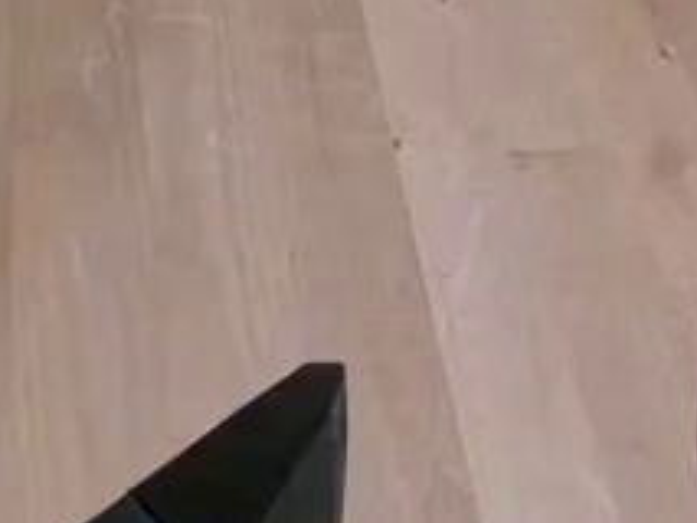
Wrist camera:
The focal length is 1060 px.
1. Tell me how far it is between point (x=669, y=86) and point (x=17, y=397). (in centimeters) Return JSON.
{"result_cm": 29.1}
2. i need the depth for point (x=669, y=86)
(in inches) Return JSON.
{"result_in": 17.6}
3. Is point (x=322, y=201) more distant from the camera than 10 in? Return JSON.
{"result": true}
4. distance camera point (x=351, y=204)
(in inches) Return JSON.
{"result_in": 15.5}
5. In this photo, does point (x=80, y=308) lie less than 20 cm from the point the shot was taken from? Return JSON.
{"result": false}
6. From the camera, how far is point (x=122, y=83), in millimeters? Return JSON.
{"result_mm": 406}
